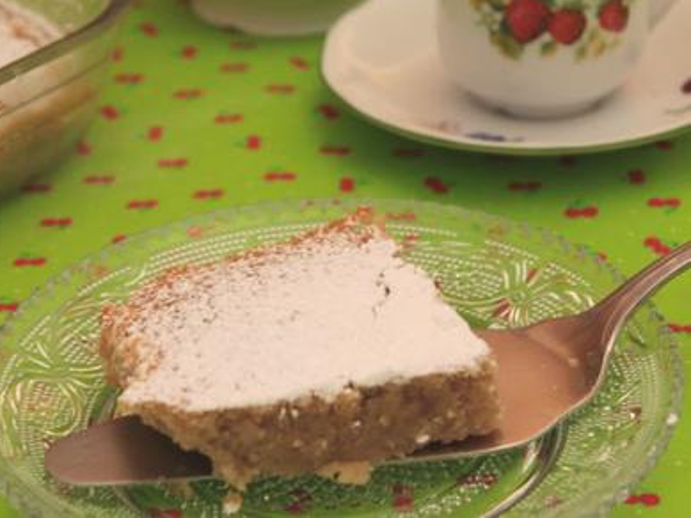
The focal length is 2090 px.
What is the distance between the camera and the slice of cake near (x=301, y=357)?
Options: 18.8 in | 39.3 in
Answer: 18.8 in
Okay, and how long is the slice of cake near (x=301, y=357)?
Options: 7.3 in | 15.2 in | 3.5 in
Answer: 3.5 in
